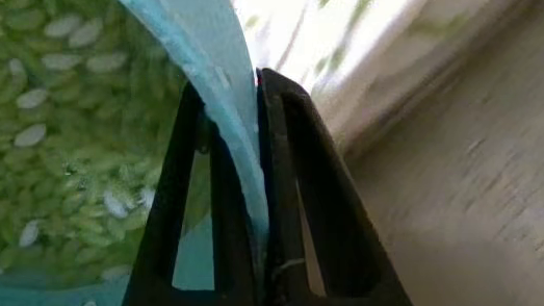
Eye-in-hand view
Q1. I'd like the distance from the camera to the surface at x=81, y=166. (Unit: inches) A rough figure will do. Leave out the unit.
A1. 6

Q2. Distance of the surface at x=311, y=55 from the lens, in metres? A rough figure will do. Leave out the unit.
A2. 0.36

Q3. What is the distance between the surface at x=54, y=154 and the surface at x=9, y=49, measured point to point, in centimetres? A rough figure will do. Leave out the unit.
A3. 3

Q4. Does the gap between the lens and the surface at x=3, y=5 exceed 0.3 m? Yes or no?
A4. No

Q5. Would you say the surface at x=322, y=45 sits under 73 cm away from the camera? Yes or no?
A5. Yes

